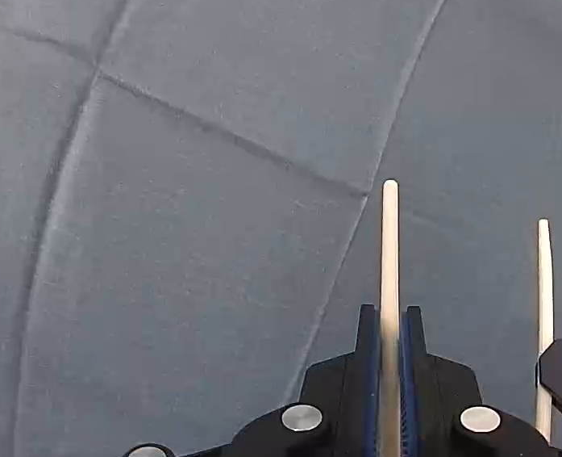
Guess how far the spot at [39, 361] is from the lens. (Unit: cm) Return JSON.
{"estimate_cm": 29.0}

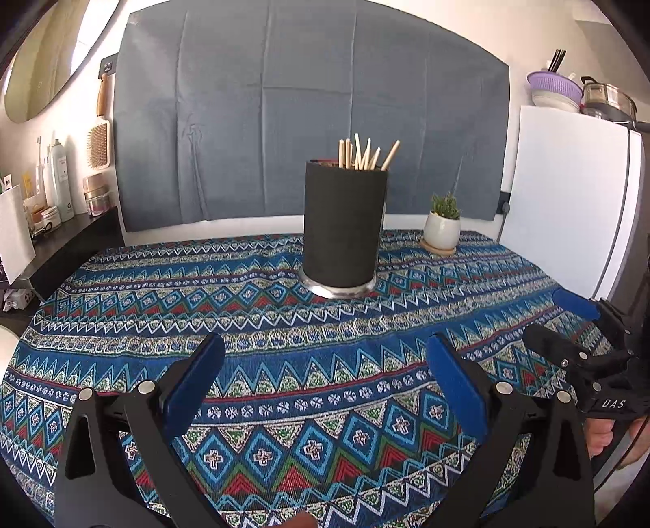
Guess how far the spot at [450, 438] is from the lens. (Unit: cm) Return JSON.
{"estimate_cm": 14.9}

